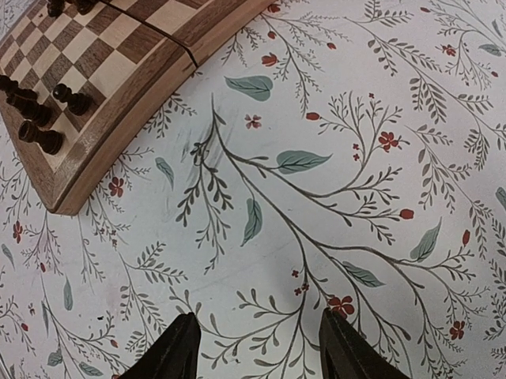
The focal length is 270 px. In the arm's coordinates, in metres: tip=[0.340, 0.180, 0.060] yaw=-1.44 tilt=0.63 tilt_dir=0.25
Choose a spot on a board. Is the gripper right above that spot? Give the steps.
Board: at (109, 53)
Where the gripper would land: (265, 296)
Offset right in the image ≈ -0.106 m
Offset up in the image ≈ 0.164 m
Image right, in the arm's axes = (cos(yaw), sin(yaw)) = (cos(-1.44), sin(-1.44)) = (0.130, -0.991)
Image up, in the arm's axes = (-sin(yaw), cos(yaw)) = (0.991, 0.130)
Move = offset right × image right + offset up × image up = -0.106 × (0.130, -0.991) + 0.164 × (0.991, 0.130) = (0.149, 0.126) m
Goal = tip + move = (0.340, 0.180) + (0.149, 0.126) = (0.489, 0.306) m
Length of the move = √(0.149² + 0.126²) = 0.195 m
Lined up (within 0.02 m)? 0.195 ≥ 0.02, so no
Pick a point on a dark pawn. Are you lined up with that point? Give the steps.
Dark pawn: at (80, 102)
Where the gripper would land: (265, 296)
Offset right in the image ≈ -0.117 m
Offset up in the image ≈ 0.121 m
Image right, in the arm's axes = (cos(yaw), sin(yaw)) = (cos(-1.44), sin(-1.44)) = (0.130, -0.991)
Image up, in the arm's axes = (-sin(yaw), cos(yaw)) = (0.991, 0.130)
Move = offset right × image right + offset up × image up = -0.117 × (0.130, -0.991) + 0.121 × (0.991, 0.130) = (0.105, 0.132) m
Goal = tip + move = (0.340, 0.180) + (0.105, 0.132) = (0.445, 0.312) m
Length of the move = √(0.105² + 0.132²) = 0.169 m
Lined up (within 0.02 m)? 0.169 ≥ 0.02, so no
